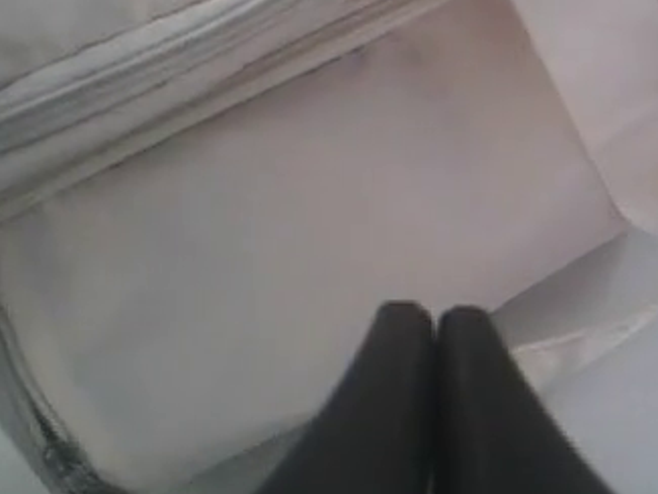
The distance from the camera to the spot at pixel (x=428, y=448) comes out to 4 inches.
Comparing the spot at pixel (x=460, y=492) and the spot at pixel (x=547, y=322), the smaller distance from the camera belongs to the spot at pixel (x=460, y=492).
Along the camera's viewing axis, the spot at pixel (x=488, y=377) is 4 inches out.
